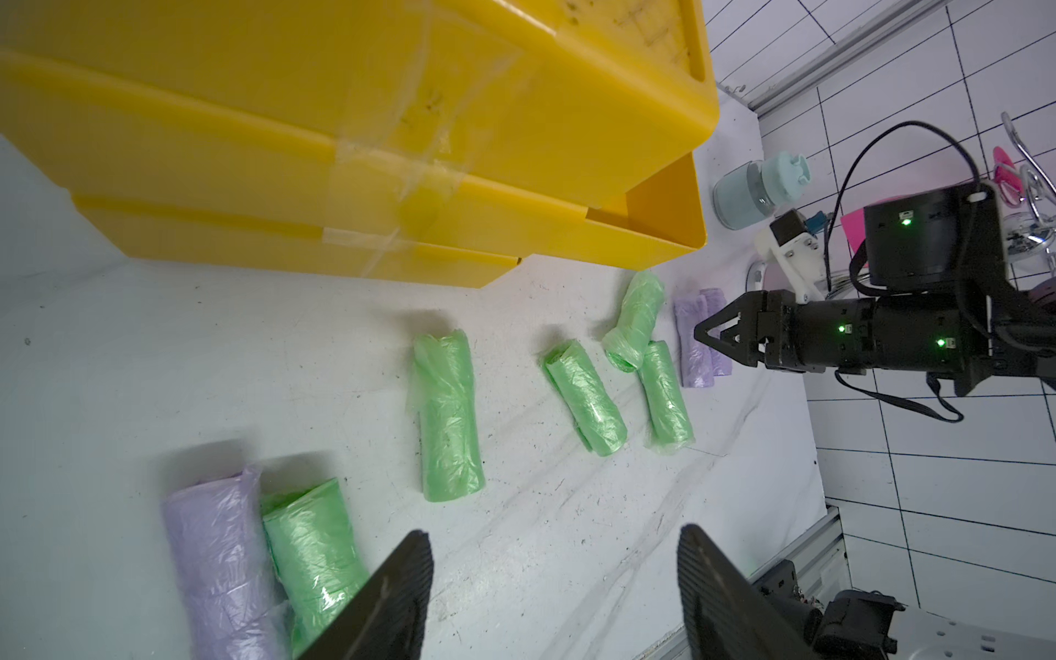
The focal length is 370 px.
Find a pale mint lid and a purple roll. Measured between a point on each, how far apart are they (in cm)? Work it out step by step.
Pale mint lid: pixel (786, 172), depth ≈ 50.2 cm
Purple roll: pixel (236, 606), depth ≈ 18.2 cm
Offset across the image ≈ 58.0 cm
Depth offset = 50.2 - 18.2 = 32.0 cm
Straight-line distance = √(offset across the image² + depth offset²) = √(58.0² + 32.0²) = 66.2 cm
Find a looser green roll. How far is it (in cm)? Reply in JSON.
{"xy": [320, 569], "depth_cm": 20.2}
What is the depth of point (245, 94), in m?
0.10
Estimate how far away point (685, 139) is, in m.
0.14
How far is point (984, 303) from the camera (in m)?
0.24
